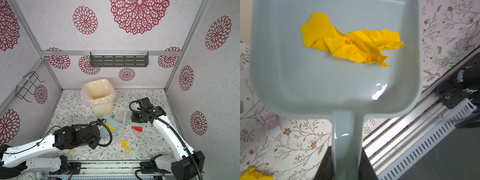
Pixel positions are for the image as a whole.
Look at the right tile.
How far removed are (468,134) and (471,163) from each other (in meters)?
0.08

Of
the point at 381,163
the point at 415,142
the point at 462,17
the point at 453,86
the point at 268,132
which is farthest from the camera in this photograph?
the point at 462,17

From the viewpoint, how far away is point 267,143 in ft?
0.83

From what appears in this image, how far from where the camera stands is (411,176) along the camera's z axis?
1.053 feet

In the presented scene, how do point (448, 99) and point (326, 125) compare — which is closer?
point (326, 125)

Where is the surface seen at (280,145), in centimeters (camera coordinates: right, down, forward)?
(-20.8, 13.8, 25.9)

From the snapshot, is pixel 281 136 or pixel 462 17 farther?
pixel 462 17

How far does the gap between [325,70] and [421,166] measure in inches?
14.77

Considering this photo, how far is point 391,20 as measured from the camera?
11.3 cm

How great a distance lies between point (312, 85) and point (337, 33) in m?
0.05

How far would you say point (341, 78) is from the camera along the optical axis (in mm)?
94

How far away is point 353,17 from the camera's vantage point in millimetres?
104

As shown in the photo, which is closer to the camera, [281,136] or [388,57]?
[388,57]

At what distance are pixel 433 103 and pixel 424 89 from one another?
0.149 feet

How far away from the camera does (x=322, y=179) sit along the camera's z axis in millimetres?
60

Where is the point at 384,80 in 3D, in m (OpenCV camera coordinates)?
(0.021, -0.008, 0.104)

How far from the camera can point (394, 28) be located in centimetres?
11.3

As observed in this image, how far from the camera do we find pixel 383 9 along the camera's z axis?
0.366 feet

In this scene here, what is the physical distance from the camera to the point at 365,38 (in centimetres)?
10.3

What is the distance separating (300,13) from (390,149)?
34.3cm

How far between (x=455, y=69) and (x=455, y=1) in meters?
0.21

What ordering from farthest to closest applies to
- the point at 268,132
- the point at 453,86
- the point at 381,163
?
1. the point at 453,86
2. the point at 381,163
3. the point at 268,132

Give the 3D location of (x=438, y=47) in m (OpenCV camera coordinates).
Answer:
(0.239, -0.124, 0.377)
